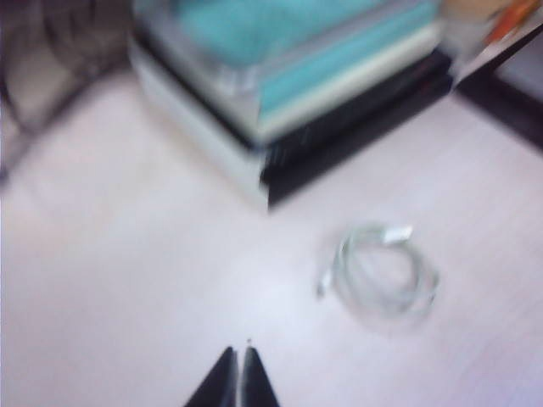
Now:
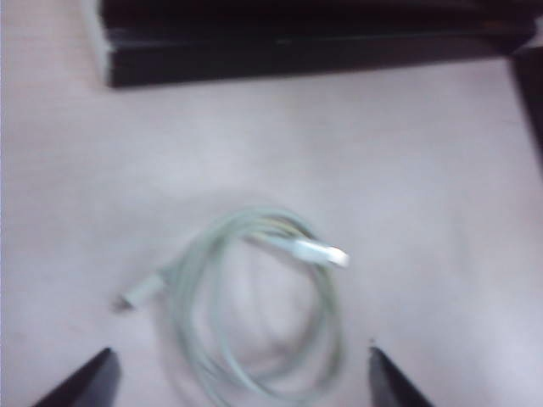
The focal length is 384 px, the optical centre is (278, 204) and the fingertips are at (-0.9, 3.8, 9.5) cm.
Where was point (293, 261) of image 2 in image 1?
[386, 244]
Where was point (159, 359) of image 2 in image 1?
[348, 314]
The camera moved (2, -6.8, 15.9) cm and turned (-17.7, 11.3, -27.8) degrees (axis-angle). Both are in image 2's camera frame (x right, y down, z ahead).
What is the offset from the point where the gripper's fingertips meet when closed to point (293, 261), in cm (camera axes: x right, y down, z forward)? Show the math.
In image 1: (386, 244)
Lens distortion: small
Corrected for the turn = (386, 244) rotated by (17.7, -11.3, 27.8) degrees = (308, 156)
Parallax in y = 156 - 261 = -105 px
Pixels from centre = 156 - 204 = -48 px
Depth = (focal length * move down - pixels from centre * move ahead) / parallax = (384 * (-6.8) - (-48) * 15.9) / (-105) = (-2611.2 - (-763.2)) / (-105) = -1848 / (-105) = 17.6 cm
Right of the camera = (x - centre x) * depth / focal length = (293 - 278) * 17.6 / 384 = 0.7 cm
Down from the camera = (y - centre y) * depth / focal length = (261 - 204) * 17.6 / 384 = 2.6 cm
From the fingertips = (right, down, depth) - fingertips = (0.7, 2.6, 17.6) - (-0.9, 3.8, 9.5) = (1.6, -1.2, 8.1) cm
If I closed now, would that point be between the fingertips? no
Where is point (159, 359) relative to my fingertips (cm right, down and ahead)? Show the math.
In image 1: (348, 314)
Lens distortion: small
Corrected for the turn = (348, 314) rotated by (17.7, -11.3, 27.8) degrees = (244, 197)
Parallax in y = 197 - 359 = -162 px
Pixels from centre = 197 - 204 = -7 px
Depth = (focal length * move down - pixels from centre * move ahead) / parallax = (384 * (-6.8) - (-7) * 15.9) / (-162) = (-2611.2 - (-111.3)) / (-162) = -2499.9 / (-162) = 15.4 cm
Right of the camera = (x - centre x) * depth / focal length = (159 - 278) * 15.4 / 384 = -4.8 cm
Down from the camera = (y - centre y) * depth / focal length = (359 - 204) * 15.4 / 384 = 6.2 cm
From the fingertips = (right, down, depth) - fingertips = (-4.8, 6.2, 15.4) - (-0.9, 3.8, 9.5) = (-3.9, 2.4, 5.9) cm
If I closed now, would that point be between the fingertips? no
